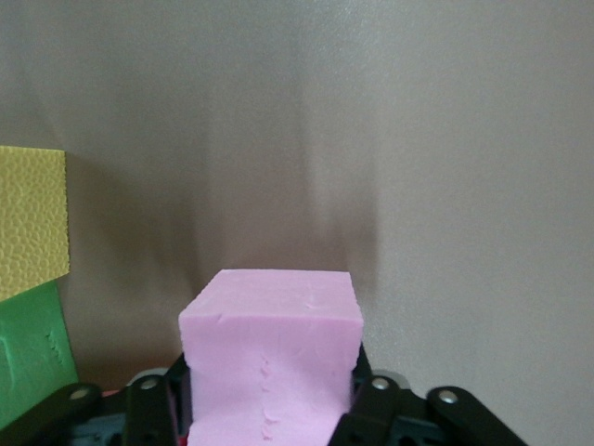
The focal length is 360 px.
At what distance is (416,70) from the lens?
161 mm

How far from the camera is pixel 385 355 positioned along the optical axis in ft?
0.592

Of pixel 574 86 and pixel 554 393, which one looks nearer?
pixel 574 86

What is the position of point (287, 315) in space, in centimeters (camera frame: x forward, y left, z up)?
(12.1, 0.4, -3.0)

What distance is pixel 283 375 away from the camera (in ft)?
0.411

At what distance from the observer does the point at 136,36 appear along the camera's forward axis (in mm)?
160

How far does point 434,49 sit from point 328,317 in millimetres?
127

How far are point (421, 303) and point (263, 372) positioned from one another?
0.090 metres

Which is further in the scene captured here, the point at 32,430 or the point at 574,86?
the point at 574,86

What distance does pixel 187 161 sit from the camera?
168 mm

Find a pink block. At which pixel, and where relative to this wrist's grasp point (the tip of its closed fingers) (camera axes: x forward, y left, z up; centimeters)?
(270, 352), offset (-4.1, 0.0, 1.9)

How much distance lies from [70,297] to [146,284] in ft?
0.131

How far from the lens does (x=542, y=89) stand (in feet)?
0.529

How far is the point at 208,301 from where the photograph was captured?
13.1 centimetres

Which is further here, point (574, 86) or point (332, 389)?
point (574, 86)

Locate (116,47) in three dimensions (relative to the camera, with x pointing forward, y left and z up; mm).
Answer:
(161, 83, 81)

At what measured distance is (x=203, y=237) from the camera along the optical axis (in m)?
0.173
